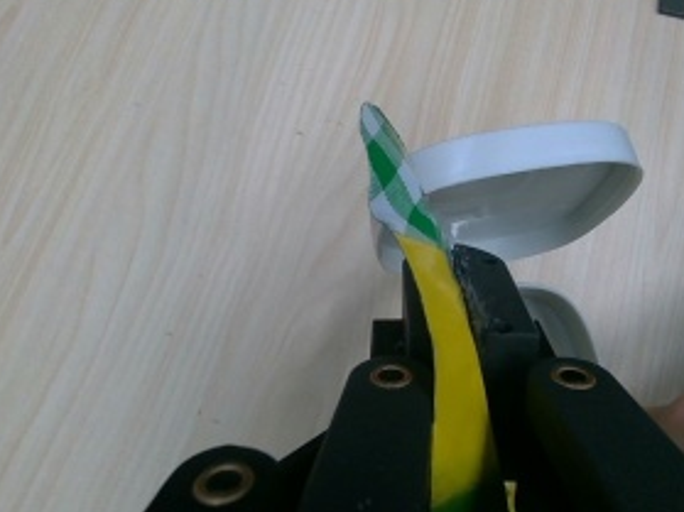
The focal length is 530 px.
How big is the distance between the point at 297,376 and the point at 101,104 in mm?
199

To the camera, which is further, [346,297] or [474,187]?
[346,297]

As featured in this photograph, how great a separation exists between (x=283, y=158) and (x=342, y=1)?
0.11 metres

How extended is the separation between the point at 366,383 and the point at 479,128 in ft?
0.90

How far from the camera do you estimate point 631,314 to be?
0.934 feet

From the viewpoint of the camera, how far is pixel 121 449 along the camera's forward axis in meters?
0.28

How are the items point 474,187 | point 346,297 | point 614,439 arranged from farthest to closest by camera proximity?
1. point 346,297
2. point 474,187
3. point 614,439

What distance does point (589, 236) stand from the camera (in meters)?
0.30

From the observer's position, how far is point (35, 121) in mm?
330

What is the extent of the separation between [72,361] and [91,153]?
0.388 feet

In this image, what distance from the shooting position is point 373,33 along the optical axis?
0.34 m

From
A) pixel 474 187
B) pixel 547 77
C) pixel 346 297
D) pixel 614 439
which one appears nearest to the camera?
pixel 614 439

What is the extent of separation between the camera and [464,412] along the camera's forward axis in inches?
2.83

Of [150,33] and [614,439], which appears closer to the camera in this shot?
[614,439]

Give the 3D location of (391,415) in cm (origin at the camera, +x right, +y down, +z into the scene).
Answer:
(0.6, 2.0, 6.5)

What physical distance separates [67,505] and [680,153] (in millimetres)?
392

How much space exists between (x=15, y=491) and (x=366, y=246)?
213 mm

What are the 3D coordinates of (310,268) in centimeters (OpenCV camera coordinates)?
(-1.7, 0.7, 30.0)

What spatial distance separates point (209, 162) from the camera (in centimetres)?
31.8

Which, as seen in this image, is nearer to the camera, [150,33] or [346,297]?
[346,297]

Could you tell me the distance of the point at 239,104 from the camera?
0.33 m

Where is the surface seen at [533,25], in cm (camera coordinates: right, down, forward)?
(12.4, -15.0, 33.3)

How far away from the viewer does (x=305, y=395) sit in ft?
0.93
